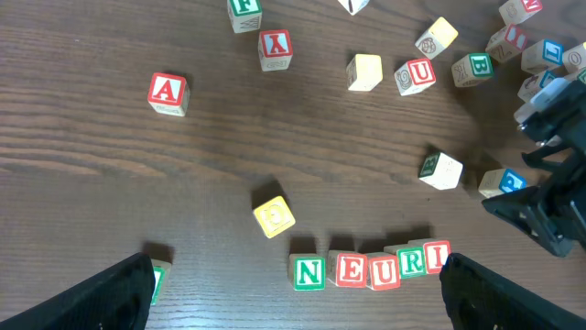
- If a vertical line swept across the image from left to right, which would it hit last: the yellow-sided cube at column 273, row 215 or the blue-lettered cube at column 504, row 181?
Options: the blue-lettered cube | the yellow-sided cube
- the blue-lettered cube
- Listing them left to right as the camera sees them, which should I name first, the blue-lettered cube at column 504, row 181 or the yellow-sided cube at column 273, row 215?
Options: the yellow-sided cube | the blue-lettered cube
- the yellow-sided cube
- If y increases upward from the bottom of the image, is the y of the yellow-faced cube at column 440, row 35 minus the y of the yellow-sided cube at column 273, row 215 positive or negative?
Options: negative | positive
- positive
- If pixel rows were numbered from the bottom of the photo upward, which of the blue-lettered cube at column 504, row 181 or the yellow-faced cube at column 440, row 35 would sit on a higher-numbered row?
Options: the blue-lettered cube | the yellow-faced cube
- the yellow-faced cube
